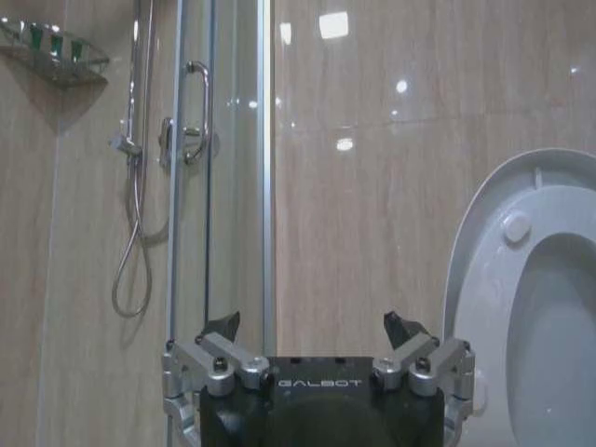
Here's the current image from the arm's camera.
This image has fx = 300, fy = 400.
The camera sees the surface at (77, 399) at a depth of 101 cm.
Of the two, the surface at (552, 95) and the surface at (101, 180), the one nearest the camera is the surface at (552, 95).
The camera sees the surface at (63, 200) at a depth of 108 cm.
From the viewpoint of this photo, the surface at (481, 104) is 90 cm away.
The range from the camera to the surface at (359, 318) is 88 cm.
